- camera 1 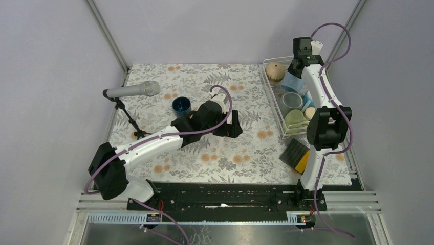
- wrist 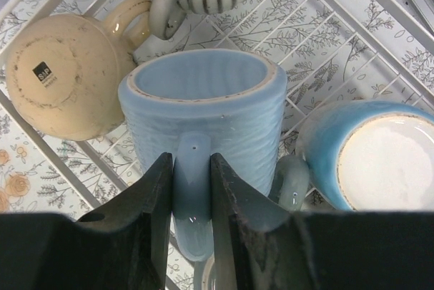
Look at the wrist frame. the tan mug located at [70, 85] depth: 21.2 cm
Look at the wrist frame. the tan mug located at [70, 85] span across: 9.1 cm
